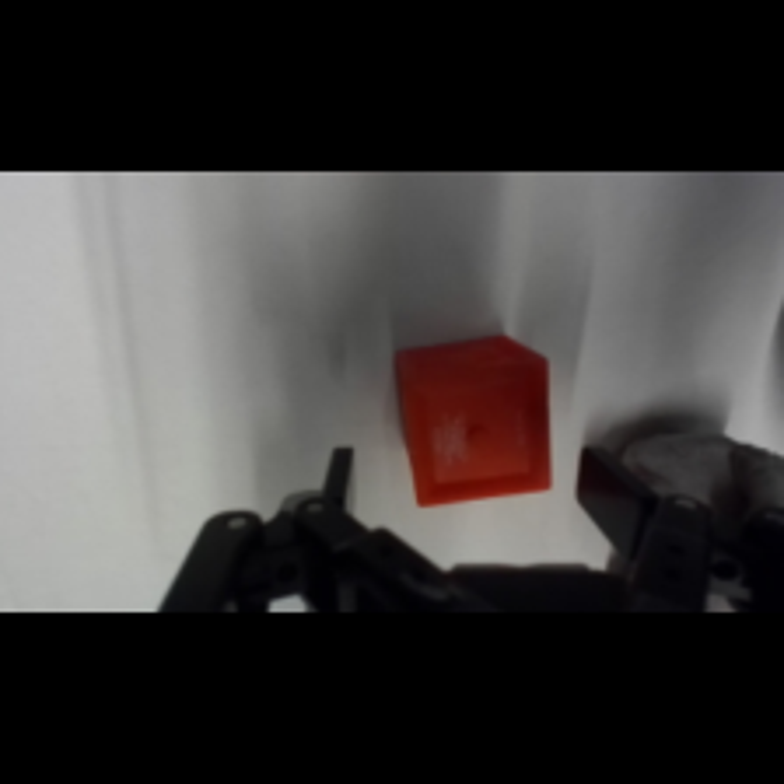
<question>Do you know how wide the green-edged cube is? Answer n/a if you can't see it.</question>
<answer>n/a</answer>
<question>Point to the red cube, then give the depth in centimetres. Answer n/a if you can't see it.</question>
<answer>[470, 418], 15.9 cm</answer>
